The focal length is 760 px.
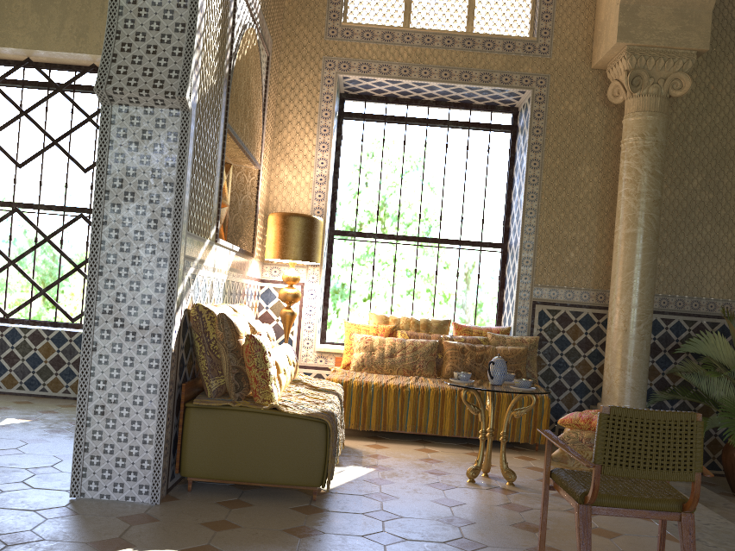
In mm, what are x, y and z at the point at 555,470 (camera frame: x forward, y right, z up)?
(5244, 1305, -1351)

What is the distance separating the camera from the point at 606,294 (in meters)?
11.0

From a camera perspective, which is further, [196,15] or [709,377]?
[709,377]

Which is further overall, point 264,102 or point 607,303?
point 607,303

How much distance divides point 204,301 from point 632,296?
5.82 meters

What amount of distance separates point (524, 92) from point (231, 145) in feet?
16.0

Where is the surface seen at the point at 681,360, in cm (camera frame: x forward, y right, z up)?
(1097, 453, -123)

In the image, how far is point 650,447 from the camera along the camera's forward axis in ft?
14.8

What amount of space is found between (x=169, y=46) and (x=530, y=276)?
658 centimetres

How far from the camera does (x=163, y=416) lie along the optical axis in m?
5.92

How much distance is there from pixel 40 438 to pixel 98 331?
9.35 feet

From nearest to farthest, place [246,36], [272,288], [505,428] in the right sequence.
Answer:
[505,428]
[246,36]
[272,288]

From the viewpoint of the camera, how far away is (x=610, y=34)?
33.8 ft

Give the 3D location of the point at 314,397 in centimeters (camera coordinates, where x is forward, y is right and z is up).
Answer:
(742, -52, -119)

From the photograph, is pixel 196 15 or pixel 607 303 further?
pixel 607 303

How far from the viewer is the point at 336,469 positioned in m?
7.69

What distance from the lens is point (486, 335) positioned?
10.8 metres

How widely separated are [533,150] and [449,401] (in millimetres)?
3940

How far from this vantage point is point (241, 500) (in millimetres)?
6260

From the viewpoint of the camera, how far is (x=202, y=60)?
6410 mm

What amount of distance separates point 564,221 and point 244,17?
539cm

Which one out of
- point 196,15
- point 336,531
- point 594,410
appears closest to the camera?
point 336,531

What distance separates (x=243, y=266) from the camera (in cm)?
930
